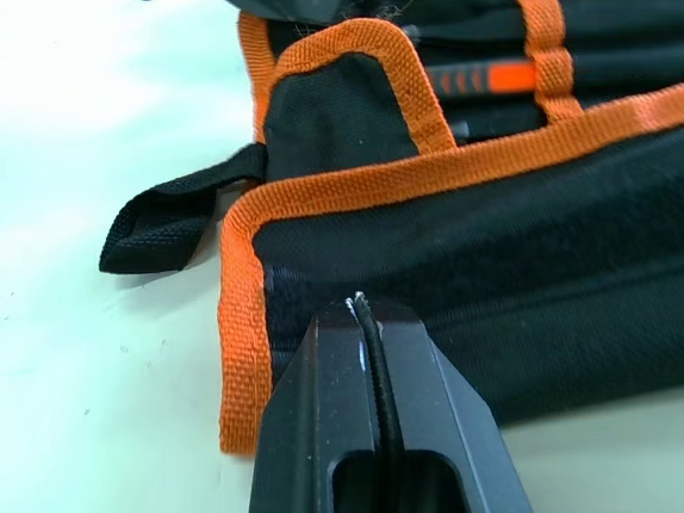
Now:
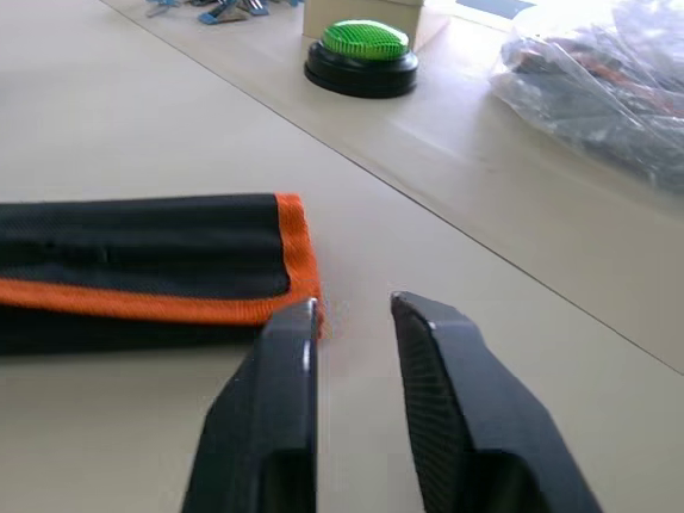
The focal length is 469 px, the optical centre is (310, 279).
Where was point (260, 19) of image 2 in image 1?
out of view
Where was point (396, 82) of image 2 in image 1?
out of view
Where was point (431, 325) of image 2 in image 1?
on the gripper
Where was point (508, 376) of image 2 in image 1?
on the gripper
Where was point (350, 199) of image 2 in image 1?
out of view
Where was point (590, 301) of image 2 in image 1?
out of view
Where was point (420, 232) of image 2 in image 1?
out of view
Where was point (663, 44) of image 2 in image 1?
out of view
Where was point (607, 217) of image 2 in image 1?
out of view
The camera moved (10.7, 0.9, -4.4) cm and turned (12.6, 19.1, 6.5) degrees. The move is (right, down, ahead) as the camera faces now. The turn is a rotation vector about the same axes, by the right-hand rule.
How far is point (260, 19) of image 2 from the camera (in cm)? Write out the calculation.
Match in image 1: out of view, so can't triangulate
Depth: about 50.5 cm
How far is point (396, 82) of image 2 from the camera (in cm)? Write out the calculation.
Match in image 1: out of view, so can't triangulate
Depth: about 35.2 cm
